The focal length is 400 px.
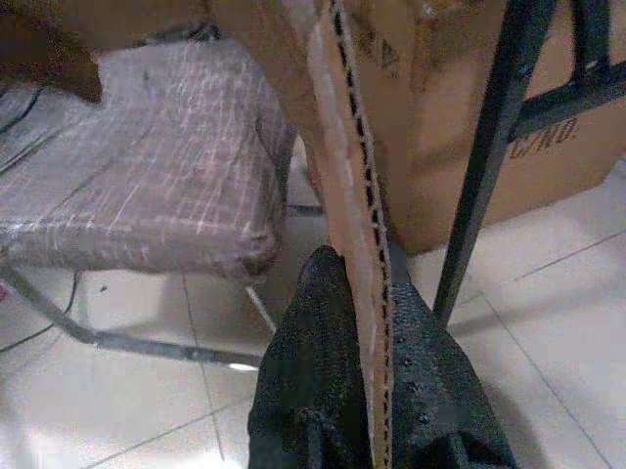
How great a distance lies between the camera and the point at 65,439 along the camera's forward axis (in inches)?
27.79

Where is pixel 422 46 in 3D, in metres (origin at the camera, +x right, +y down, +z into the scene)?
(0.124, -0.217, 0.456)

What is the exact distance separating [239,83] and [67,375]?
645 millimetres

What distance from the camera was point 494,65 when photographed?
0.318 metres

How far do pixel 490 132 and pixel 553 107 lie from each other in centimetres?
6.4

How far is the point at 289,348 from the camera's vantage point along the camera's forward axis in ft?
0.214

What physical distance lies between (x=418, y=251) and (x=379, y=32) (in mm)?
441

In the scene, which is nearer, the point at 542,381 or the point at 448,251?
the point at 448,251

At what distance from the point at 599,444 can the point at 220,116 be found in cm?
73.5

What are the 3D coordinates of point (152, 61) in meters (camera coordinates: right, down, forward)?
(-0.249, -0.269, 0.614)

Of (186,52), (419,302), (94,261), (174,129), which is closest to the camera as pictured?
(419,302)

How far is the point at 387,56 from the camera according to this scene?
21.42 inches

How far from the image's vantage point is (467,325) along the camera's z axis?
0.739 metres

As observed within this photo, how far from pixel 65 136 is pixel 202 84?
197mm

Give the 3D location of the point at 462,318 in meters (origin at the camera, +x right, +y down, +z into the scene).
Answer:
(0.279, 0.155, 0.749)

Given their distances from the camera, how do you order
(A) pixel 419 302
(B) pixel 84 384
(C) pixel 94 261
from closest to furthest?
(A) pixel 419 302 < (C) pixel 94 261 < (B) pixel 84 384

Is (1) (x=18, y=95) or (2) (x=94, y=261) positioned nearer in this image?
(2) (x=94, y=261)

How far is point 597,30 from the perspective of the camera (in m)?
0.340

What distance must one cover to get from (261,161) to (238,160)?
2.7cm

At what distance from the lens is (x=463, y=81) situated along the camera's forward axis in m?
0.500

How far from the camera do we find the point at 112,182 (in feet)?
1.519

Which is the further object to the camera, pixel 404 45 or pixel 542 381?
pixel 542 381

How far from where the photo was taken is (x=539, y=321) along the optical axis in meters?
0.727
